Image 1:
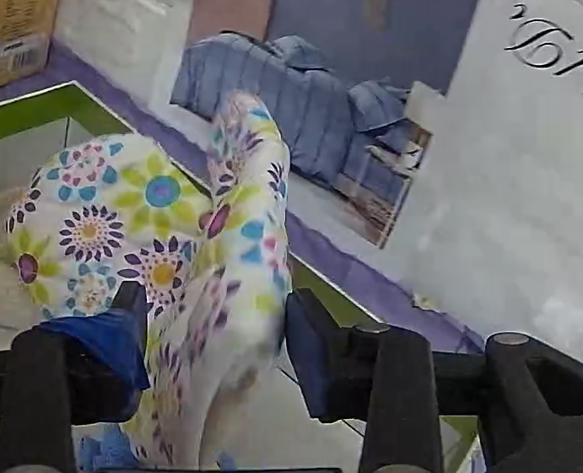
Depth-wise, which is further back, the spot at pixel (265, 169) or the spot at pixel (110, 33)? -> spot at pixel (110, 33)
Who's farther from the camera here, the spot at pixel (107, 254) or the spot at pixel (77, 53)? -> spot at pixel (77, 53)
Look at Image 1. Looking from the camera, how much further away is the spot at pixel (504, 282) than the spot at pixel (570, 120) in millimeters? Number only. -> 55
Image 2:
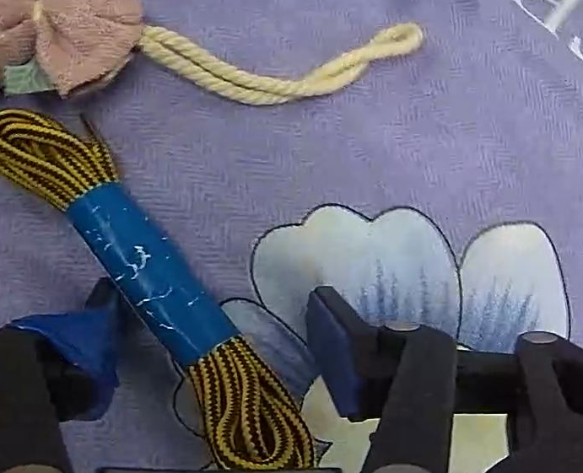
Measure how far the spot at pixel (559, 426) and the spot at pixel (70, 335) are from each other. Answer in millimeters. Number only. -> 74
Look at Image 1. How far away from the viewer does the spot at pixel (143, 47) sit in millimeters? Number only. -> 406
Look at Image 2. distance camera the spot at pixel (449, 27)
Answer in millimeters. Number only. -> 209
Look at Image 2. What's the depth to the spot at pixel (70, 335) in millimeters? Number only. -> 97
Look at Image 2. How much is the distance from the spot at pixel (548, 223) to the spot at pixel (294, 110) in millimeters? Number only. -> 87
